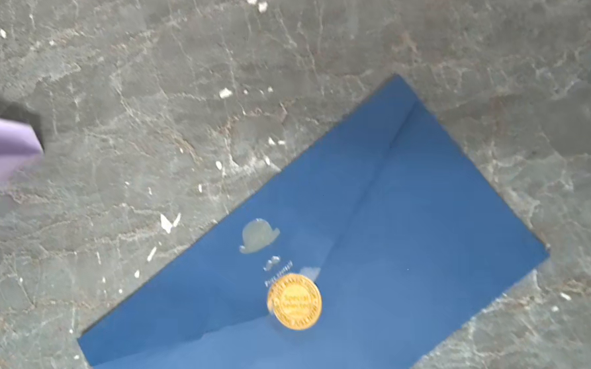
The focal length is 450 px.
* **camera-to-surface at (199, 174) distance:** 245 mm
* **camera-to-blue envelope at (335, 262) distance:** 236 mm
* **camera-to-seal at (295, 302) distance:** 234 mm
